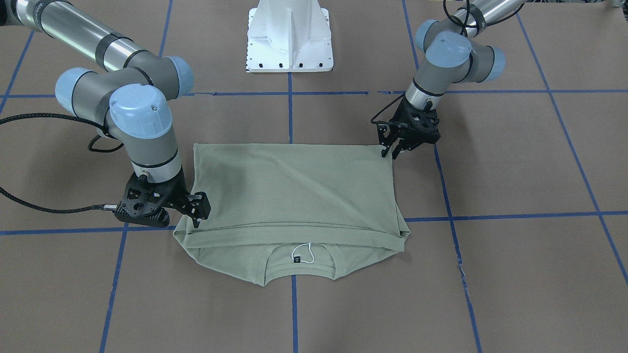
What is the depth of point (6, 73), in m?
0.975
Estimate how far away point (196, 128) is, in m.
0.934
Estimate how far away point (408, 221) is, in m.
0.847
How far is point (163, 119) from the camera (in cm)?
49.3
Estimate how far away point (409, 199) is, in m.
0.877
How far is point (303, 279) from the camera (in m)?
0.783
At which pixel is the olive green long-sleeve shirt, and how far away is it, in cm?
(327, 210), 84.4 cm
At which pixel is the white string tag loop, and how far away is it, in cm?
(296, 259), 79.0 cm
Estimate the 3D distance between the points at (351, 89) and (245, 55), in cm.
34.8
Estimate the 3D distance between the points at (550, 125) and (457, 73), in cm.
51.7
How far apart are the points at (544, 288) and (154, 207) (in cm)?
86.5
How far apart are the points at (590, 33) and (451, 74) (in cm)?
89.0
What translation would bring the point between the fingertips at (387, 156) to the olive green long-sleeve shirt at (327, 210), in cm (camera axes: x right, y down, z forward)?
-16.3, 13.9, -6.3
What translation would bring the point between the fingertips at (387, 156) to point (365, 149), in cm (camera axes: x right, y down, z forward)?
-5.8, -1.9, 1.0
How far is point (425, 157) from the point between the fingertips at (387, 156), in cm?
11.0
